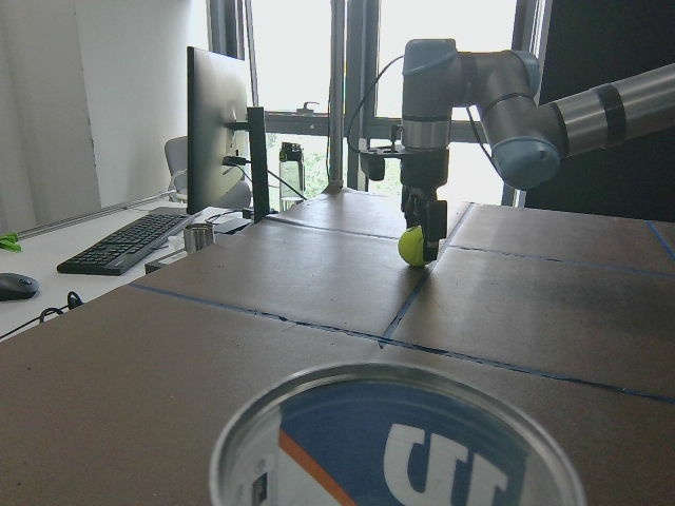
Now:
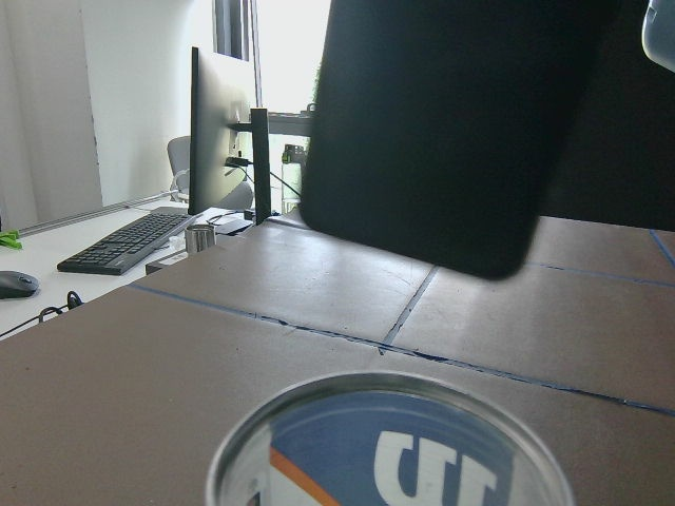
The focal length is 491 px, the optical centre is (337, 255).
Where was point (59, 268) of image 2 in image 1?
[59, 269]
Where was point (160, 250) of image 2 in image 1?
[159, 250]
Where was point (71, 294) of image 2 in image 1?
[71, 295]
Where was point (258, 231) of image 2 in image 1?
[257, 229]
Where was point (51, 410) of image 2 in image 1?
[53, 408]
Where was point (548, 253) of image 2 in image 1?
[547, 245]
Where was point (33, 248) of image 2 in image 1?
[32, 250]
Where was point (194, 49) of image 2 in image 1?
[190, 48]
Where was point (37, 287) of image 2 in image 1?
[37, 288]
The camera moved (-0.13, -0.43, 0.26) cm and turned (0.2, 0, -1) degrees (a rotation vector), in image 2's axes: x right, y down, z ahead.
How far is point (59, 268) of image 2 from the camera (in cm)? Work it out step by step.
Same point in image 1: (59, 269)
Lens distortion: small
With the camera's turn undone = (59, 269) rotated by (-0.2, 0, 1) degrees = (59, 266)
Parallax in y = 266 - 268 = -2 px, too small to triangulate
Estimated depth ≈ 104.0 cm
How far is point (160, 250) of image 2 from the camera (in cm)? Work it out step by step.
Same point in image 1: (159, 250)
Lens distortion: small
With the camera's turn undone = (159, 250) rotated by (-0.2, 0, 1) degrees = (159, 249)
Parallax in x = 159 - 160 = -1 px, too small to triangulate
Estimated depth ≈ 118.0 cm
